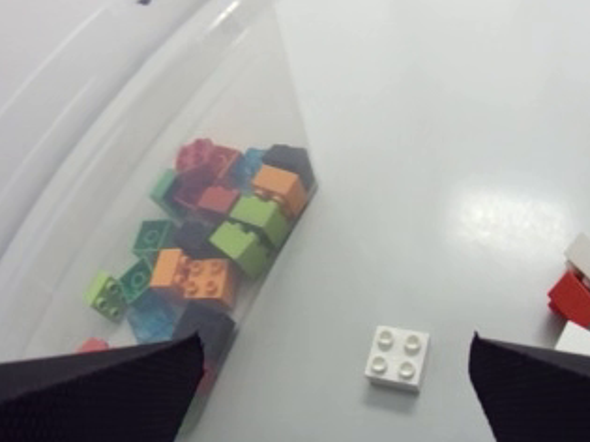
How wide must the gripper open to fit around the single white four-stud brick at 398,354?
~3 cm
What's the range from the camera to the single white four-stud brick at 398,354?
~23 cm
